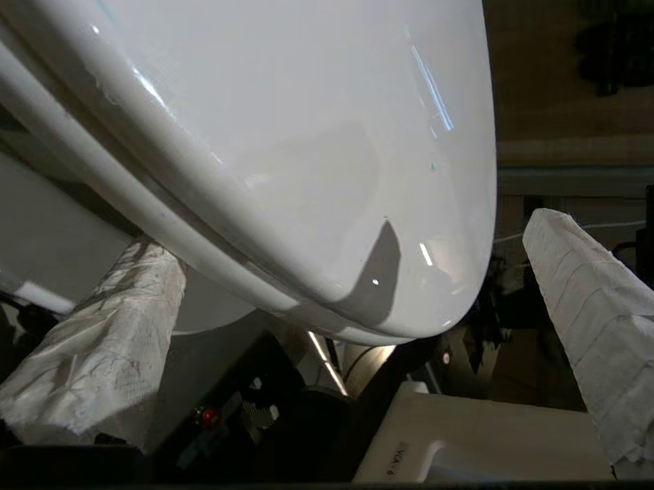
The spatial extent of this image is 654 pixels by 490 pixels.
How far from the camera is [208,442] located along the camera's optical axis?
20.38 inches

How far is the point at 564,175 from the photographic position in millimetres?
1086

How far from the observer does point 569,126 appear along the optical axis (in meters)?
1.430

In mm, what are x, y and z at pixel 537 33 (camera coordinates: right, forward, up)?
(655, 1409, 664)

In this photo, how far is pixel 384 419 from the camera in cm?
41.1

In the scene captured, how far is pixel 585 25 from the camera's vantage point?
131.5cm

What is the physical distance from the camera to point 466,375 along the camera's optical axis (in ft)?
1.723

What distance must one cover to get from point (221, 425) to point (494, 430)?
0.320m

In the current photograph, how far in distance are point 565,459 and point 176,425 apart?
366mm

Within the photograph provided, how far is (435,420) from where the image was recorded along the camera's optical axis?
15.44 inches

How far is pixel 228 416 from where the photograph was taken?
542mm

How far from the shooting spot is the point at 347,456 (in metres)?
0.394

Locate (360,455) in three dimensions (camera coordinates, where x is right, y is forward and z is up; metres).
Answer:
(0.029, 0.390, -0.185)

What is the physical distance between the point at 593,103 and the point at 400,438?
1370 mm

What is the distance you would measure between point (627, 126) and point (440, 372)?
1.249 m

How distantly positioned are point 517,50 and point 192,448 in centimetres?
150.6

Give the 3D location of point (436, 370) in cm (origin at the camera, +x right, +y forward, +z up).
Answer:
(11.2, 46.2, -13.0)

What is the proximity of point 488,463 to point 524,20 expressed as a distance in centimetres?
147.4
